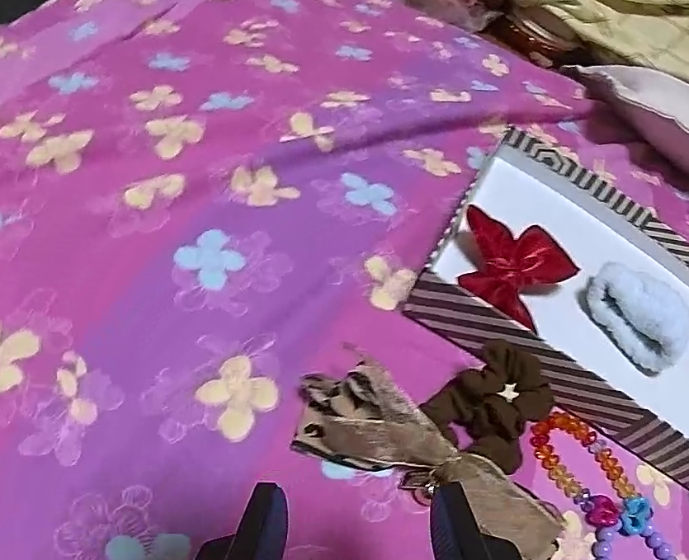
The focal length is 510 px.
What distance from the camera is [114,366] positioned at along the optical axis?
0.22m

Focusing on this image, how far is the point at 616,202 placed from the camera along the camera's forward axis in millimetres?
397

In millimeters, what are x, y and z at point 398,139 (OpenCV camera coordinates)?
(43, -115, 400)

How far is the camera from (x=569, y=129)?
549mm

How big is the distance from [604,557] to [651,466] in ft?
0.27

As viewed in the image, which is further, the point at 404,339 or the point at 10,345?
the point at 404,339

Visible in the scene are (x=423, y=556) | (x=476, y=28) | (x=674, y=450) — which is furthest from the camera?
(x=476, y=28)

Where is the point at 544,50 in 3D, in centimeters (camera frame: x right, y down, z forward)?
(35.4, -43.5, 81.7)

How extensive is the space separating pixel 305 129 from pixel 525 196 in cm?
18.4

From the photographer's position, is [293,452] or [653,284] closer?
[293,452]

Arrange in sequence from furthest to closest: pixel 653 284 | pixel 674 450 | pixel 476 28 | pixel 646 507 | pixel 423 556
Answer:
pixel 476 28 → pixel 653 284 → pixel 674 450 → pixel 646 507 → pixel 423 556

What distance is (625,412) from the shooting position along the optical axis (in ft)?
0.79

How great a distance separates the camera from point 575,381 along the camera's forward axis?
0.25 metres

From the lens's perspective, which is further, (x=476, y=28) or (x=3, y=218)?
(x=476, y=28)

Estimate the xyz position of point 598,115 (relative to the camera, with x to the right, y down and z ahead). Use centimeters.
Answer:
(33.5, -23.6, 60.2)

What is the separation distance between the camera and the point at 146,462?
0.629 feet

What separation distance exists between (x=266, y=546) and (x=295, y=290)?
0.19 m

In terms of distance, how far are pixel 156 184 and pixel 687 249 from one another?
42.9 centimetres

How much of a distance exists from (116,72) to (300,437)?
36.2cm

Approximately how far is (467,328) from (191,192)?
0.593 ft

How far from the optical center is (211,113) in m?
0.35

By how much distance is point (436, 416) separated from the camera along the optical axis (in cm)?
22.7

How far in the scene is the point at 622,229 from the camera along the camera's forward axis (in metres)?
0.41
